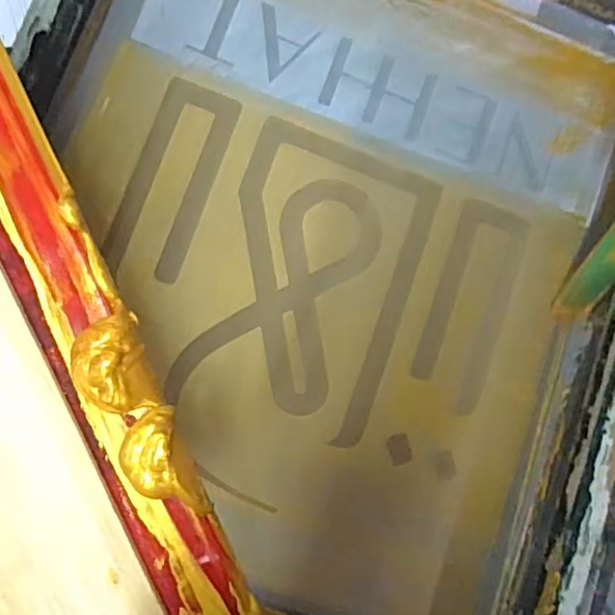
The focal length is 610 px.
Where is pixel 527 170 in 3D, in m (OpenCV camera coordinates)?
(0.154, -0.095, 0.484)

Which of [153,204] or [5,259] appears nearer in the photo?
[5,259]

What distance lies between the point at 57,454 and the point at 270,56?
1.162ft

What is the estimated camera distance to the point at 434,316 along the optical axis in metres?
0.445

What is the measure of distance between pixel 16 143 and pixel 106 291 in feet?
0.168

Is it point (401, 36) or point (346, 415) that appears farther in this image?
point (401, 36)

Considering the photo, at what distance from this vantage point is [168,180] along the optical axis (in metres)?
0.422

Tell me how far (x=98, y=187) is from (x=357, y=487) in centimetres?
26.8

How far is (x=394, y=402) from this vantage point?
1.401 ft

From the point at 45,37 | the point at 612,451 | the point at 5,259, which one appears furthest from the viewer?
the point at 612,451

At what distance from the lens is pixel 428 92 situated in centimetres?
47.5

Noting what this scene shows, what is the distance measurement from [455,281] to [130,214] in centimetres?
23.1

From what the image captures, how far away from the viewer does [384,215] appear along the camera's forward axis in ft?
1.472

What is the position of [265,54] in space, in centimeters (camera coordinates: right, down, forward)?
(-3.5, -17.5, 45.1)

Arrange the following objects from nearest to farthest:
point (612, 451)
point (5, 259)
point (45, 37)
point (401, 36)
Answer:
point (5, 259), point (45, 37), point (612, 451), point (401, 36)

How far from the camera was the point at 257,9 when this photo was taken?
0.457 m

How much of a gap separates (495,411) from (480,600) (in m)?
0.127

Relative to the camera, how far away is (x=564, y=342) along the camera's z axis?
0.468m

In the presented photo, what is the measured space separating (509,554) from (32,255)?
1.239 ft

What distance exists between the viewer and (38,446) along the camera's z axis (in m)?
0.181

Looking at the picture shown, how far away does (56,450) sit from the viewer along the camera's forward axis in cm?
18.0

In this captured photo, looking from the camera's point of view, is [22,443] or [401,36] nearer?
[22,443]

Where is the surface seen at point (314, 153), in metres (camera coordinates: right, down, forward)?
(0.000, -0.105, 0.447)
